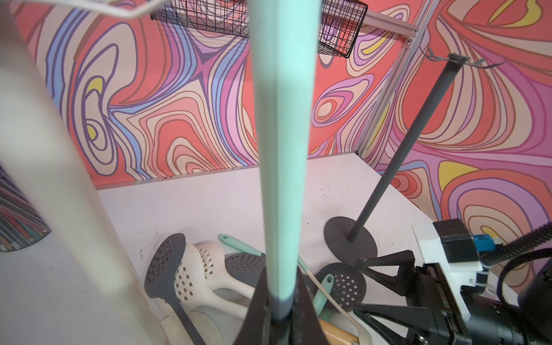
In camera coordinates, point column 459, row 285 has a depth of 8 in.
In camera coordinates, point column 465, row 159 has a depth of 23 in.
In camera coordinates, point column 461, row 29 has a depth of 22 in.
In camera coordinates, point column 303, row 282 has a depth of 3 in.
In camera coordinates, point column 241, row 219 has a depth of 20 in.
